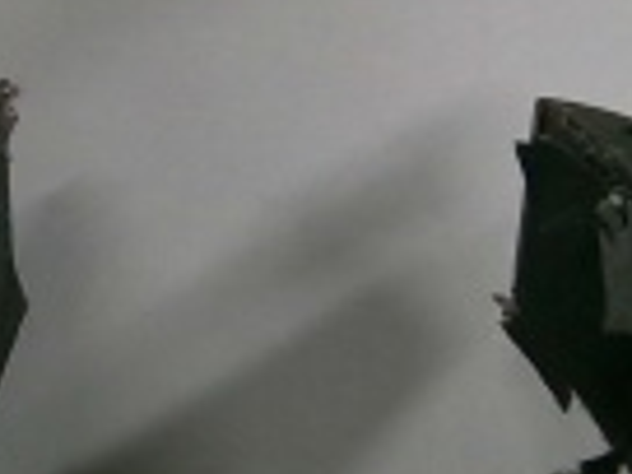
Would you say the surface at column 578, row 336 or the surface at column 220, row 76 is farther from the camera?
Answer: surface at column 220, row 76
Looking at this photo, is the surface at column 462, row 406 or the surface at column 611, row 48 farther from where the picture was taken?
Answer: surface at column 611, row 48
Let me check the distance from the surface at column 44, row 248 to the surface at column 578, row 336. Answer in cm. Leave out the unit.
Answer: 5.7
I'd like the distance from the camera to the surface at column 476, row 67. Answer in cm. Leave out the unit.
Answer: 13.6
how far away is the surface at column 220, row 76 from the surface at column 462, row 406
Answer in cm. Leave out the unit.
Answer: 4.9
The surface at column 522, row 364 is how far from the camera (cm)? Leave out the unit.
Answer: 12.6
